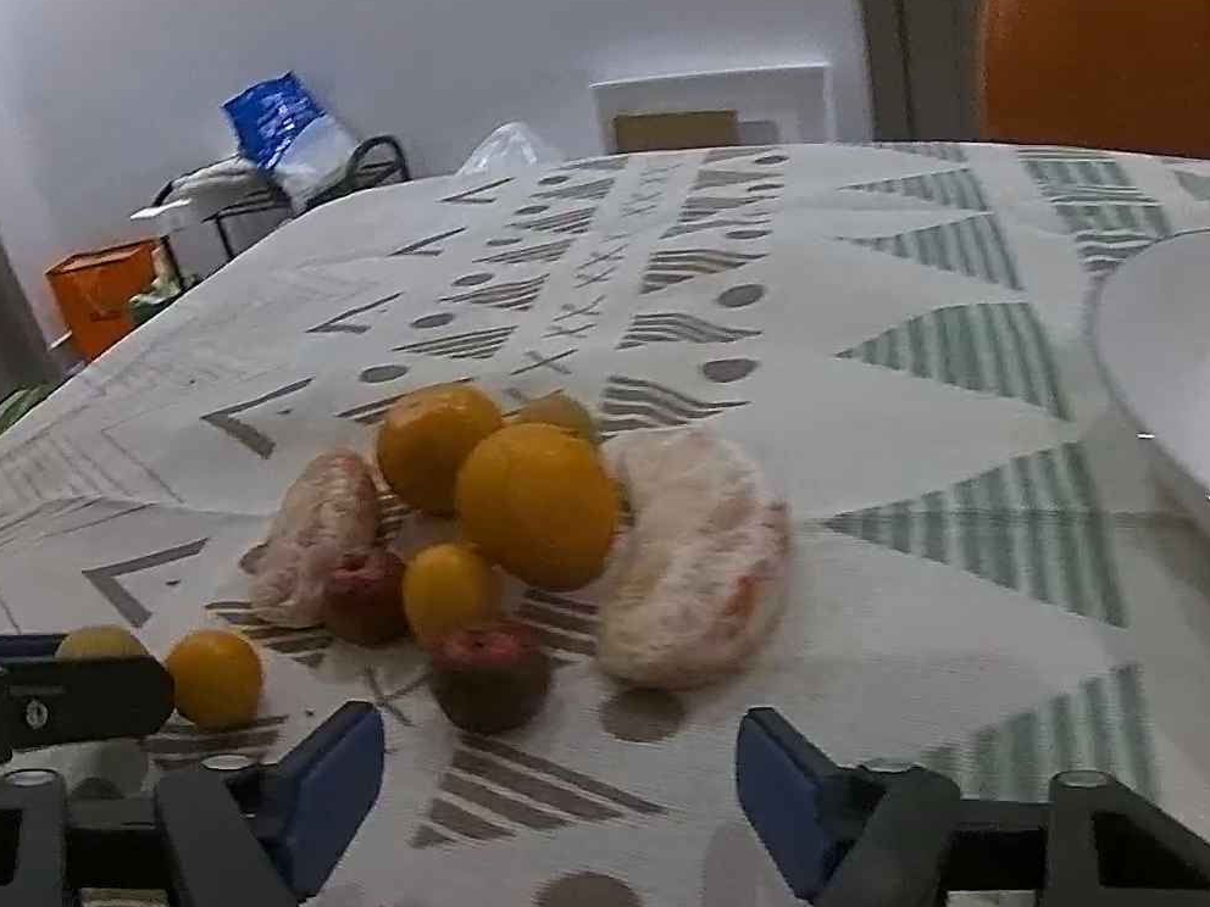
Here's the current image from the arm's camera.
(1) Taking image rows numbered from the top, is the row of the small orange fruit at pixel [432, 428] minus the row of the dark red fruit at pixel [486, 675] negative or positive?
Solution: Negative
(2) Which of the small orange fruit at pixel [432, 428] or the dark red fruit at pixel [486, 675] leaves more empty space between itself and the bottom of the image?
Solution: The small orange fruit
